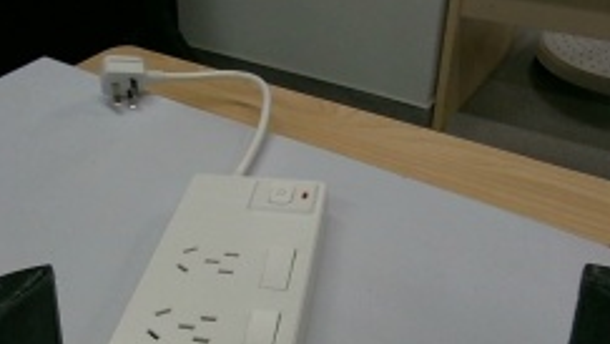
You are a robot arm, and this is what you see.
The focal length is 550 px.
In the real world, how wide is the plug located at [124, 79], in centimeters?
3.5 centimeters.
